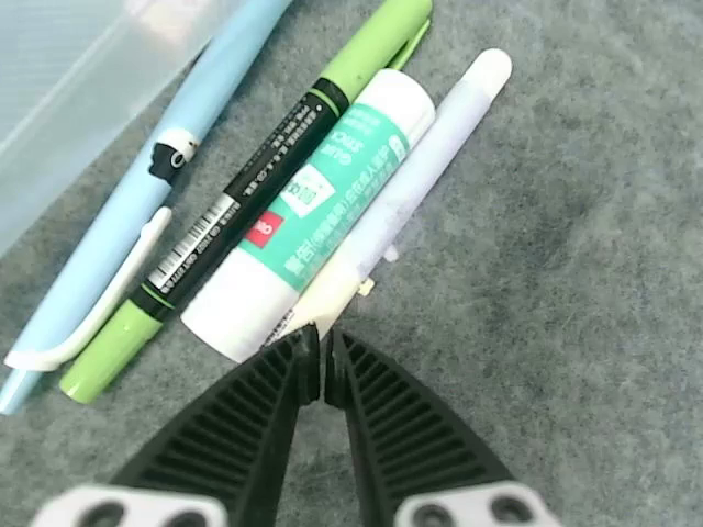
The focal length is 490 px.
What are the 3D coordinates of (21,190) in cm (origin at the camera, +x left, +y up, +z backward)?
(8.7, 1.9, -12.6)

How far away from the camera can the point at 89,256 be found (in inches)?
4.67

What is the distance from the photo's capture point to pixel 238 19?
0.431ft

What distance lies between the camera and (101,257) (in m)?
0.119

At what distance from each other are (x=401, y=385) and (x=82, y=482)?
8.5 centimetres

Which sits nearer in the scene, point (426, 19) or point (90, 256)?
point (90, 256)

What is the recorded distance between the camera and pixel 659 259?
6.19 inches

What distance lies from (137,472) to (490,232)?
4.31 inches

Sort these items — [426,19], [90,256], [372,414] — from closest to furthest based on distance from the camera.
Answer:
[372,414] < [90,256] < [426,19]

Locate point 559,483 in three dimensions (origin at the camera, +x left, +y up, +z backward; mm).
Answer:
(-58, -65, -147)

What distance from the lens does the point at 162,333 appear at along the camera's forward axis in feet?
0.428

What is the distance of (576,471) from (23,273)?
0.162 m

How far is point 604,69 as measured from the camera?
0.519 ft

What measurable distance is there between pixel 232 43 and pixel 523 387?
0.126 metres

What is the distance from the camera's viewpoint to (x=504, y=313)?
5.79 inches

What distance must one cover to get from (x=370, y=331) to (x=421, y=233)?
3.2cm

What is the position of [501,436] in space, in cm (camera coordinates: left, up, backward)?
(-4.1, -5.0, -14.4)

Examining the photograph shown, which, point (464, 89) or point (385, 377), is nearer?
point (385, 377)

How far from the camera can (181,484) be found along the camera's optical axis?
8.0 centimetres

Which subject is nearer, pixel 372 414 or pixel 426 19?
pixel 372 414

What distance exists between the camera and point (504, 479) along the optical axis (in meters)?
0.084

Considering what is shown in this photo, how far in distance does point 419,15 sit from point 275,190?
0.065 m

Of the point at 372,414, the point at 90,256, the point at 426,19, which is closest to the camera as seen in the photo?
the point at 372,414
